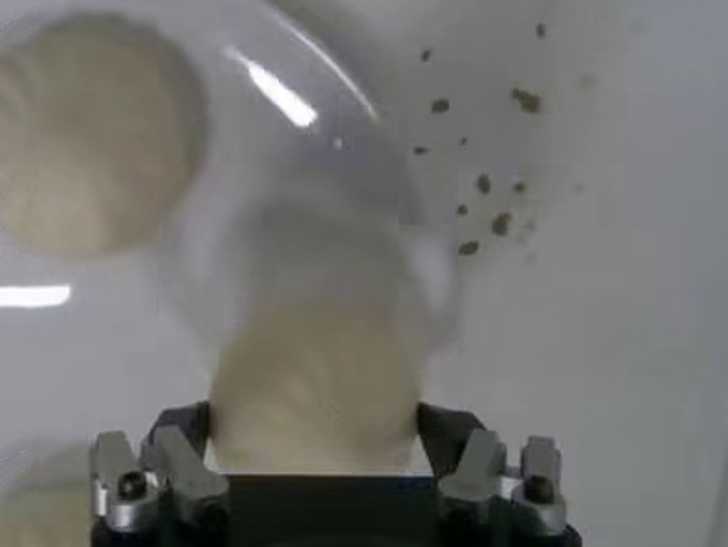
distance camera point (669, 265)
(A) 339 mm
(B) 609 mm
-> A
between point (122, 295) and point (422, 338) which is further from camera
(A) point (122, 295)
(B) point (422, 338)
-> B
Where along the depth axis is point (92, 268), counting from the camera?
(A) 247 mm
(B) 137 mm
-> A
